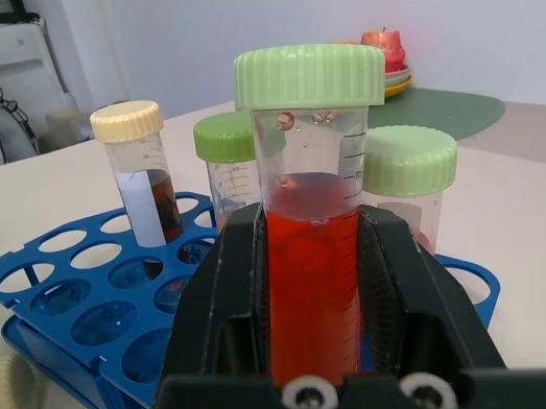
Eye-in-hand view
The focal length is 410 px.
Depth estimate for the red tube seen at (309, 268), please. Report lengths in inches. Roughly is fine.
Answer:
approximately 4 in
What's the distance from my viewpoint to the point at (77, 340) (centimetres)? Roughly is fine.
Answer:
approximately 17 cm
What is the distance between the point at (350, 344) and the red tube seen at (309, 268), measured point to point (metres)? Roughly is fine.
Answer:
approximately 0.03 m
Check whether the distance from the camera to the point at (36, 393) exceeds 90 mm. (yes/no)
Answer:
yes
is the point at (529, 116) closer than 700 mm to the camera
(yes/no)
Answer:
yes
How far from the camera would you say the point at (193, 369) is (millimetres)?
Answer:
approximately 66 mm
